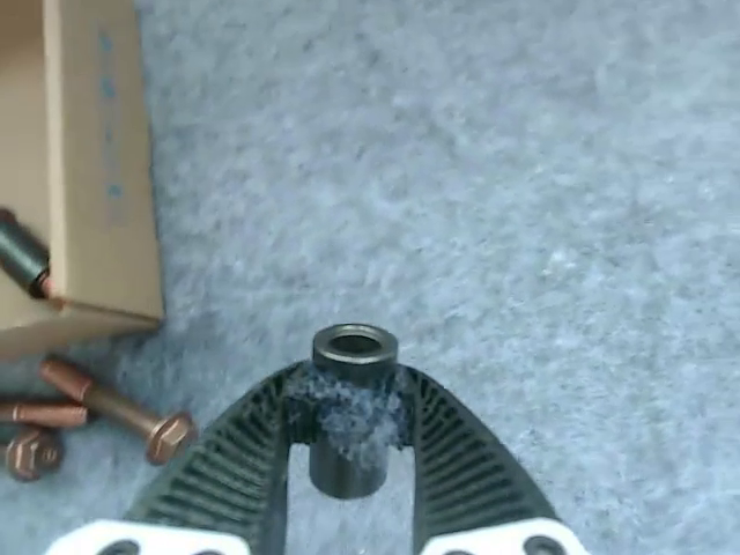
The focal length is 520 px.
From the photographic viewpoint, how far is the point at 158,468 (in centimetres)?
19.9

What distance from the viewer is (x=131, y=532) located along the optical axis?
7.2 centimetres

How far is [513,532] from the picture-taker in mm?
75

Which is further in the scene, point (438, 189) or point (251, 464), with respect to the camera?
point (438, 189)

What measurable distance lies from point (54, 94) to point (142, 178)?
45 mm

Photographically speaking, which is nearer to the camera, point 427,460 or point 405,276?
point 427,460

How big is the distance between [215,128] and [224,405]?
11.5 centimetres

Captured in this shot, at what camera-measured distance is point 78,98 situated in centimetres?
18.3

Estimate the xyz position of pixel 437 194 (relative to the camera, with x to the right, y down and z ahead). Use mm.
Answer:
(21, -31, 197)

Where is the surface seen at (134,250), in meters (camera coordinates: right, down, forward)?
(-0.092, -0.010, 0.194)

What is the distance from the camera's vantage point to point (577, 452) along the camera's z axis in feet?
0.561

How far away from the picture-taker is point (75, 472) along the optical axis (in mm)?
204

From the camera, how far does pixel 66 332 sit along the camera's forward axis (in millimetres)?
191

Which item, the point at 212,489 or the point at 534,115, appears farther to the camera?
the point at 534,115

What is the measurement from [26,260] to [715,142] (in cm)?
26.1

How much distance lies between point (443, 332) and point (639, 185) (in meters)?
0.086

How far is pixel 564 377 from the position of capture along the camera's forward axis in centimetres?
17.6

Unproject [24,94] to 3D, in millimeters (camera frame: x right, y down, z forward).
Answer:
(-168, -86, 244)

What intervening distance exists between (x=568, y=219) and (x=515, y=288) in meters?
0.031

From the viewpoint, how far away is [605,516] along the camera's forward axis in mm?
166

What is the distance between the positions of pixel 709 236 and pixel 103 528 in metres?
0.188
